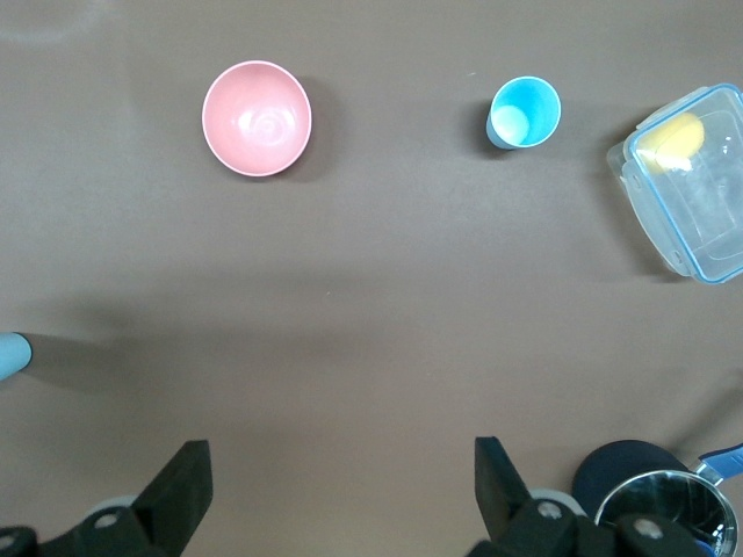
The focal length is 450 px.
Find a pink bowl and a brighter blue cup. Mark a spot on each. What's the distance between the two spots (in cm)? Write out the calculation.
Pink bowl: at (257, 116), depth: about 57.3 cm
Brighter blue cup: at (525, 109), depth: about 55.7 cm
Gap across the image: about 33.8 cm
Depth gap = 57.3 - 55.7 = 1.6 cm
Total distance = sqrt(gap across the image^2 + depth gap^2) = sqrt(33.8^2 + 1.6^2) = 33.8 cm
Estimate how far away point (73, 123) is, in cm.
59.4
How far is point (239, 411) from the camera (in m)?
0.643
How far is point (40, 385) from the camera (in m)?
0.654
